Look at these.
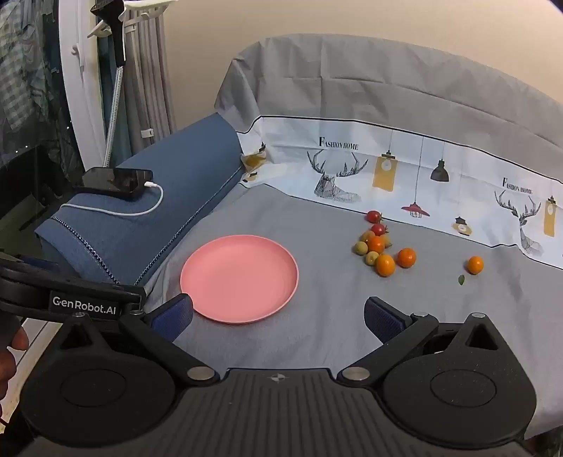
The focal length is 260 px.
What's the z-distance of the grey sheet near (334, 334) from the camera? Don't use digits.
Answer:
three hundred seventy-two millimetres
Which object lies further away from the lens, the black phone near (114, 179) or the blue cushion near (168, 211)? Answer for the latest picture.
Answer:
the blue cushion
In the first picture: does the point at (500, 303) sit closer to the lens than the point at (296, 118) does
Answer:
yes
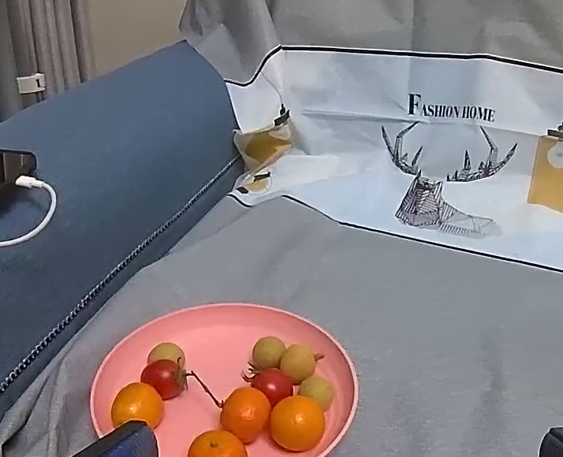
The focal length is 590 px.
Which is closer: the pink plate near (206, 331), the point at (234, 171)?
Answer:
the pink plate near (206, 331)
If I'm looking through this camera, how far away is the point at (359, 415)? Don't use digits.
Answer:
four hundred twenty-seven millimetres
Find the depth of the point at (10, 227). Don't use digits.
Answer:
four hundred seventeen millimetres
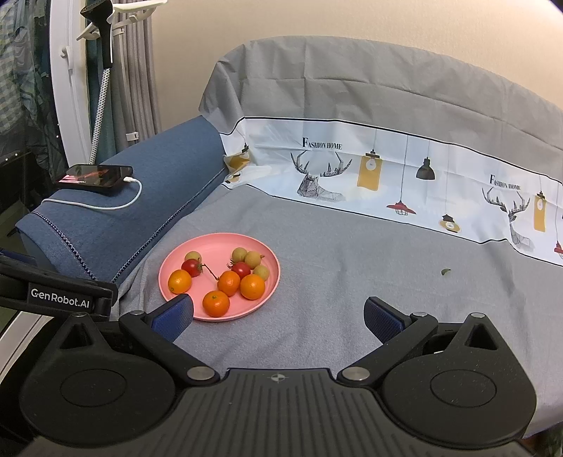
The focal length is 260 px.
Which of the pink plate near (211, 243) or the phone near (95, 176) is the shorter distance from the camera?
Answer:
the phone
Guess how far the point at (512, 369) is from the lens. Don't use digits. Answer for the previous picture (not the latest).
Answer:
four hundred sixty millimetres
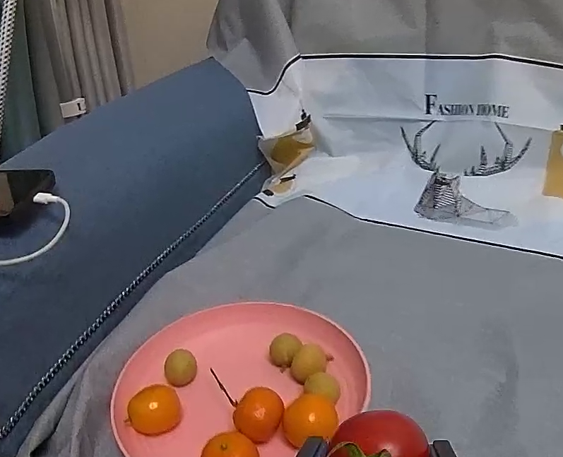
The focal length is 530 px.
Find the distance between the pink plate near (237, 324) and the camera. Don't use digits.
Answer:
four hundred sixty-two millimetres
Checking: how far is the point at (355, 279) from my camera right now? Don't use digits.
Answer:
five hundred twenty-five millimetres
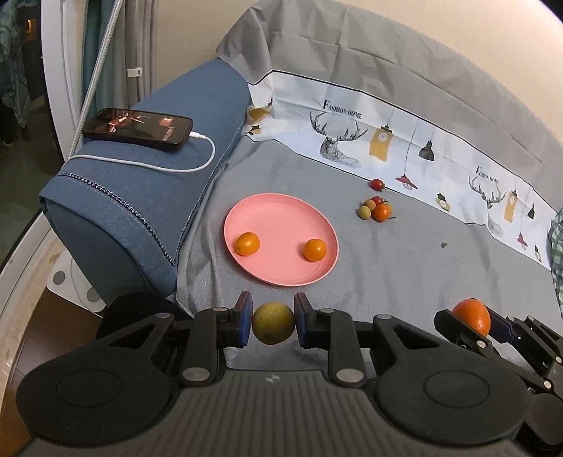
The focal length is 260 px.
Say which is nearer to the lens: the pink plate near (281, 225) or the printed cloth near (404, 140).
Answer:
the pink plate
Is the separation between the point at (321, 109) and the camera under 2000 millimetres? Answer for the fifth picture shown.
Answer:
yes
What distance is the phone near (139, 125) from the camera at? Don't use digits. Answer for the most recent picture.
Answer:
three hundred fourteen millimetres
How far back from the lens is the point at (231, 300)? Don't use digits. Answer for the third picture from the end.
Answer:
three hundred eighty-eight millimetres
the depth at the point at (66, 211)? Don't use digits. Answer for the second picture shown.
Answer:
four hundred seventy-three millimetres
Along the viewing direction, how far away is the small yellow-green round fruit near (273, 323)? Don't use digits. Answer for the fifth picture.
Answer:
one hundred twenty-four millimetres
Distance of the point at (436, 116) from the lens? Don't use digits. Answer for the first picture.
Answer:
five hundred ninety-seven millimetres
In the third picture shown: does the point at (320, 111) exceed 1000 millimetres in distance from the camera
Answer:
no
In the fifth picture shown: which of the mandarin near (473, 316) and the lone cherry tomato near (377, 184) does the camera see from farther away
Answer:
the lone cherry tomato
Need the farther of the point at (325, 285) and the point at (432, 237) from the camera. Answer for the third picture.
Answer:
the point at (432, 237)
